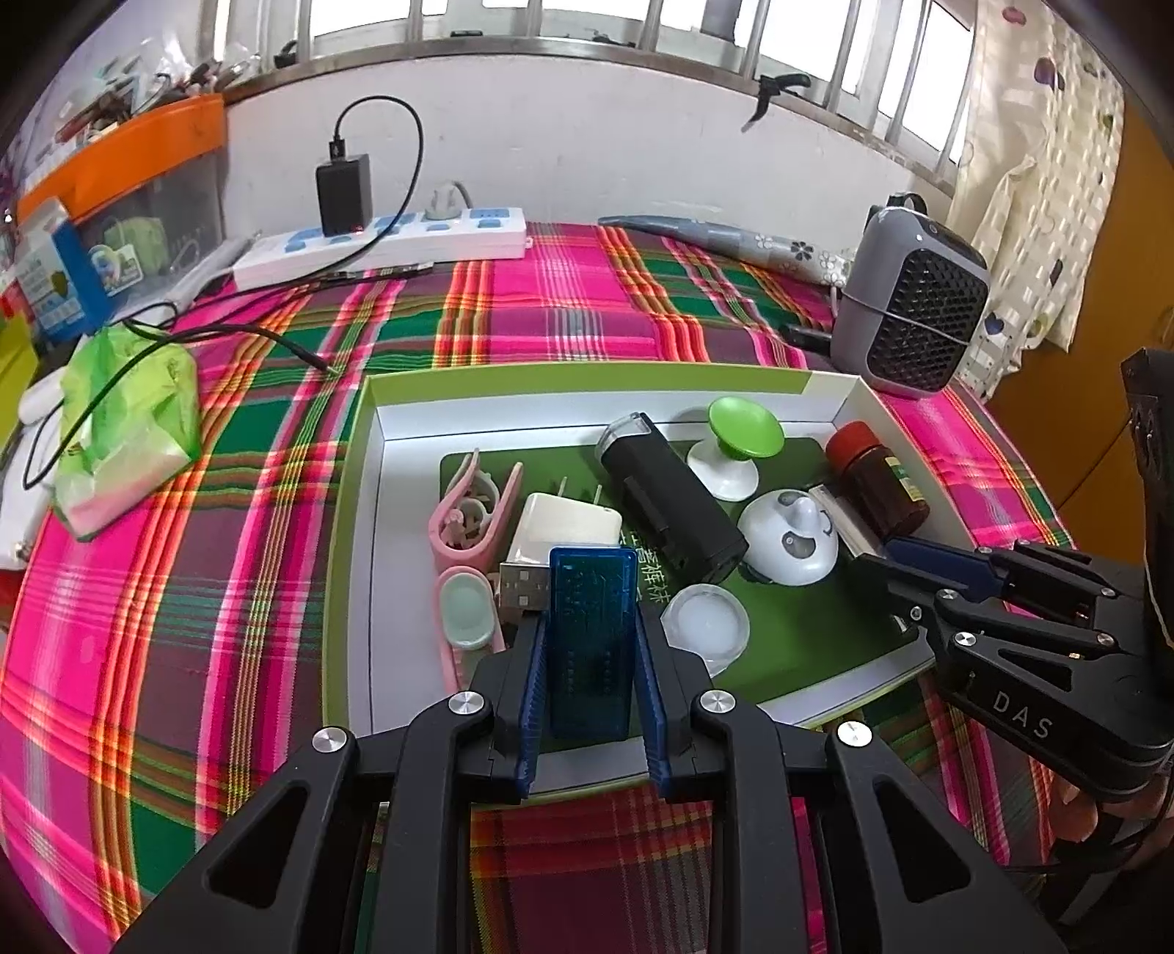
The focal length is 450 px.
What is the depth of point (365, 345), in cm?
22.4
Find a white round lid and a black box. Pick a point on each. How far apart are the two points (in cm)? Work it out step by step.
White round lid: at (705, 624), depth ≈ 12.5 cm
Black box: at (672, 500), depth ≈ 14.5 cm
Gap across the image ≈ 3.7 cm
Depth gap = 14.5 - 12.5 = 2.0 cm
Straight-line distance = sqrt(gap across the image^2 + depth gap^2) = sqrt(3.7^2 + 2.0^2) = 4.2 cm
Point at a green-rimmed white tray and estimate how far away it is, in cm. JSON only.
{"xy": [588, 379], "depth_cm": 17.6}
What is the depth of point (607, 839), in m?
0.101
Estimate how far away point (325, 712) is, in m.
0.081
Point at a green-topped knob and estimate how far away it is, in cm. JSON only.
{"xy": [742, 445], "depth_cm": 16.1}
